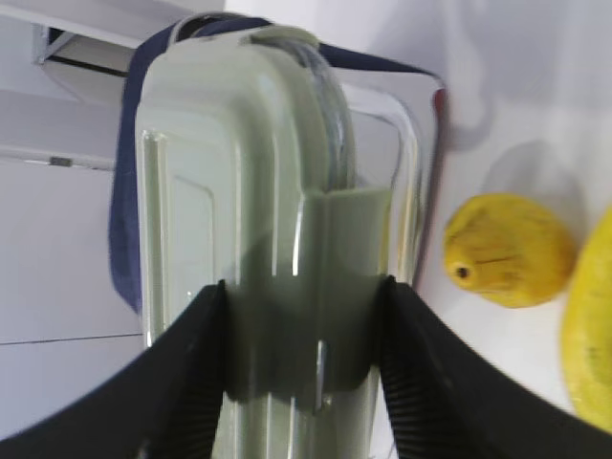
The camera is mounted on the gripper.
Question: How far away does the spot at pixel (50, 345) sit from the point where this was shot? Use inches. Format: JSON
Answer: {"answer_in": 42.9}

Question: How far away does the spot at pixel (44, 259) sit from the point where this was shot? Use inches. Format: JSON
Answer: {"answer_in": 44.2}

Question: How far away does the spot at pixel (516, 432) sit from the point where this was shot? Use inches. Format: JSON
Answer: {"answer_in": 2.4}

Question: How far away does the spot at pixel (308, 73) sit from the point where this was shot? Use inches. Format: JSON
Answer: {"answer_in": 4.1}

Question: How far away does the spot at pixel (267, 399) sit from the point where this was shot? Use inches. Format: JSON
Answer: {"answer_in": 4.2}

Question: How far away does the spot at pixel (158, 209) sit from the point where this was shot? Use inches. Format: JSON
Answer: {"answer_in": 5.8}

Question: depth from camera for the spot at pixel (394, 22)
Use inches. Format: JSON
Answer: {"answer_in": 17.6}

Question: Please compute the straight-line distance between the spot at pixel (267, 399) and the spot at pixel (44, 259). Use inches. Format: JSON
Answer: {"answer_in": 46.8}

